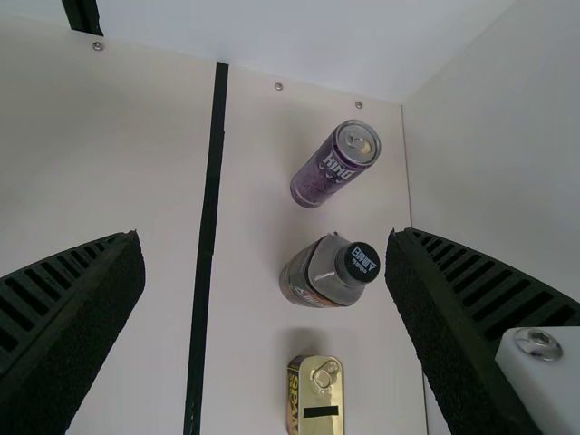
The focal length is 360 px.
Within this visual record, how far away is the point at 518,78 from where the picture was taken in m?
0.405

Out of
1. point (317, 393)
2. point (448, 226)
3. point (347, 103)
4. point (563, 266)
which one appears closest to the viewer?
point (563, 266)

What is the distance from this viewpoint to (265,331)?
0.445 m

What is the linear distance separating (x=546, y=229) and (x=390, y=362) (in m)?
0.257

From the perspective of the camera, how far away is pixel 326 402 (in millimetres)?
398

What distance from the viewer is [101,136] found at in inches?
17.61

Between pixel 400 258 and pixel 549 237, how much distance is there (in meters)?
0.345

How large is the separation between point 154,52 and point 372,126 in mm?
354

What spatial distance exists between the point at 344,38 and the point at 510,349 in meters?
0.509

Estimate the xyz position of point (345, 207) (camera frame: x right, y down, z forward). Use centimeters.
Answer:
(8.2, -1.3, 53.2)

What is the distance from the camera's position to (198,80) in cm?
51.4

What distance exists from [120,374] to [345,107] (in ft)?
1.609

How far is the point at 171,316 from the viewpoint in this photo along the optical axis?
415 millimetres

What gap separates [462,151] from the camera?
480mm

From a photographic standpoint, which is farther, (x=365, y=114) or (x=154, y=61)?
(x=365, y=114)

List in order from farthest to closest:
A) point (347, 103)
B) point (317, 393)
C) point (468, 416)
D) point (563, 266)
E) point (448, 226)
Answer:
point (347, 103) → point (448, 226) → point (317, 393) → point (563, 266) → point (468, 416)

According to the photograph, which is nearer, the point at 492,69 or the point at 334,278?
the point at 334,278

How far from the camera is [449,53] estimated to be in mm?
507

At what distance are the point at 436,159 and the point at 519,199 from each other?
15.7cm

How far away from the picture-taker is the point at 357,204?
0.540 metres

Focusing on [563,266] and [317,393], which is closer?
[563,266]

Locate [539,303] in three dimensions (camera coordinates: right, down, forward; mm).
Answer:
(50, 17, 71)

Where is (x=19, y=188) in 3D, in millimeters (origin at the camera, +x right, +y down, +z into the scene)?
(-310, -32, 402)
